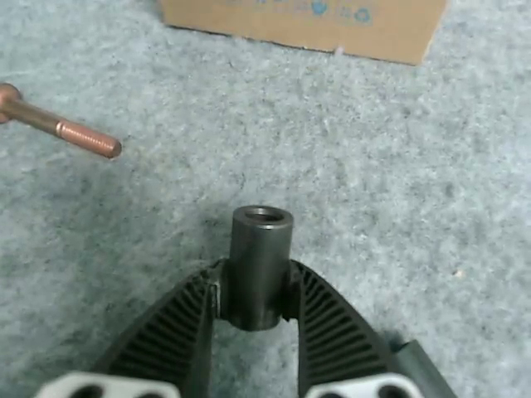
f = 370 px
I'm curious how wide the dark sleeve is. Measure in cm. -> Just about 1.8 centimetres.
If I'm looking through this camera, how far away is the dark sleeve? Measure in cm. -> The camera is 10.9 centimetres from the dark sleeve.
How long does the dark sleeve measure from end to end? Measure in cm. -> close to 3.9 centimetres
